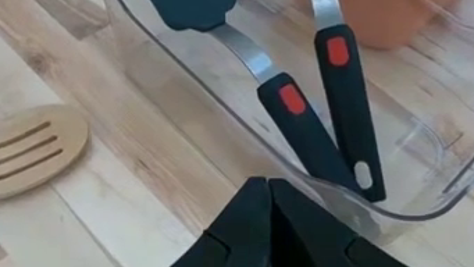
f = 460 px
**Let me know the length of the black handle at x=334, y=39.**
11.5cm

**Measure the width of the black handle at x=334, y=39 from the image.**
2.3cm

**The black handle at x=334, y=39 is how far from the camera?**
29.8cm

